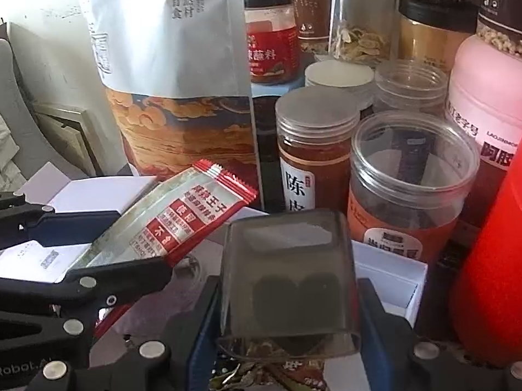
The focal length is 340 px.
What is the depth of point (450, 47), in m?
0.24
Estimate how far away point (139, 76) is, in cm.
22.7
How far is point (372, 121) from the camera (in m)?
0.23
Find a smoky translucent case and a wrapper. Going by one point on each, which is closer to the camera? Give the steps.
Smoky translucent case: pixel (289, 277), depth ≈ 10.6 cm
Wrapper: pixel (294, 376), depth ≈ 16.5 cm
Depths: 10.6 < 16.5
Closer to the camera: smoky translucent case
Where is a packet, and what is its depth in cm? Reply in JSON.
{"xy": [179, 217], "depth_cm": 17.1}
